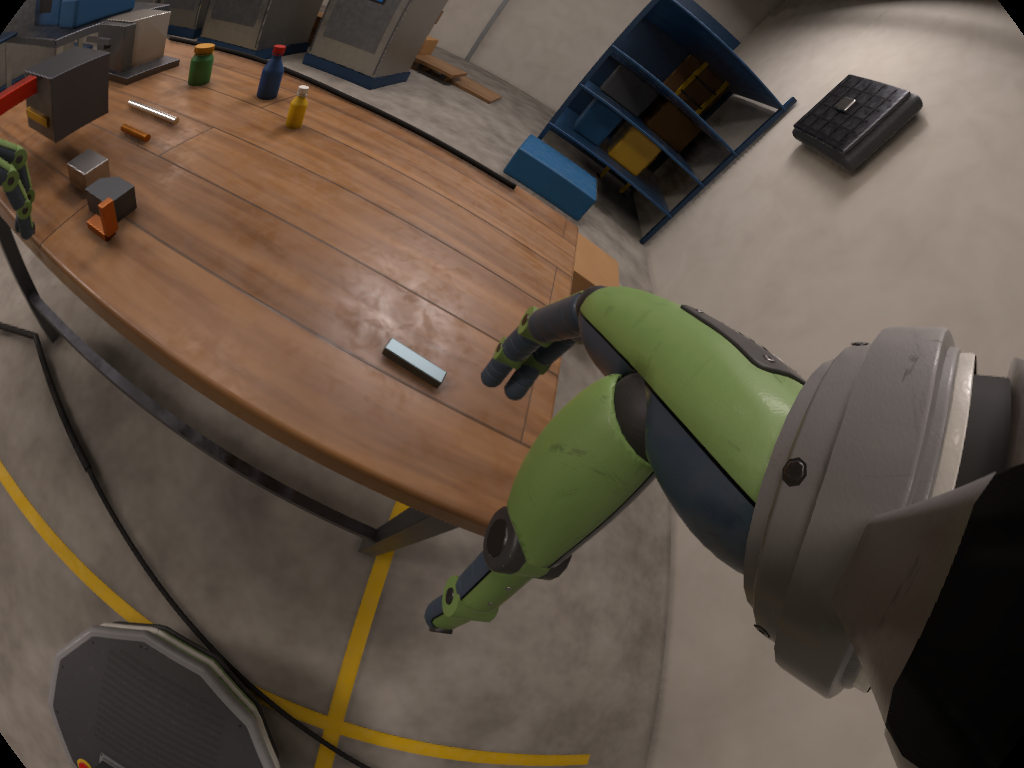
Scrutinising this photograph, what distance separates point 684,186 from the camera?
11.517 ft

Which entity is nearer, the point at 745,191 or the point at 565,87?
the point at 745,191

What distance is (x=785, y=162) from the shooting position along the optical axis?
81.65 inches

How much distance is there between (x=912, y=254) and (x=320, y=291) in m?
2.326

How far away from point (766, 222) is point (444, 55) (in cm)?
592.4

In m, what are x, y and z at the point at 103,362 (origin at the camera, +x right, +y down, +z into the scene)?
(-1.111, -0.058, 0.573)

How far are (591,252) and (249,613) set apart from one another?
7.495 feet

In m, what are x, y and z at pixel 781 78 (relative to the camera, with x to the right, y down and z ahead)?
(3.017, -3.420, 2.375)

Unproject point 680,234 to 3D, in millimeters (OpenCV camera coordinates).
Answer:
(1634, -1450, 3173)

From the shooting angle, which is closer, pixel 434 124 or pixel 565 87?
pixel 434 124

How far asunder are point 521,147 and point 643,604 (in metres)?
3.257

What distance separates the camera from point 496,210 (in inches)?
28.75

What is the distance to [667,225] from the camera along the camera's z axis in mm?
3490

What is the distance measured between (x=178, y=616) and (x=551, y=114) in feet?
23.851

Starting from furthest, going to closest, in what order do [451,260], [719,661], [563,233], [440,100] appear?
[440,100] > [719,661] > [563,233] > [451,260]

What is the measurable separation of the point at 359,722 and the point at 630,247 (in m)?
4.011

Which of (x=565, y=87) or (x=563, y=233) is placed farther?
(x=565, y=87)

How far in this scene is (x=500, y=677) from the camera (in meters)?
1.007

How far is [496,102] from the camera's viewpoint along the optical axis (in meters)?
4.080

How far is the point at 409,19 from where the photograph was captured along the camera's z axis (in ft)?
6.877

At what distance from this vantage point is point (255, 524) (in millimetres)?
874

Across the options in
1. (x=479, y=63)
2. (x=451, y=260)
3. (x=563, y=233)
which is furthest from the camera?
(x=479, y=63)

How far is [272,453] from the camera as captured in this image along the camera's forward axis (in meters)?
1.005
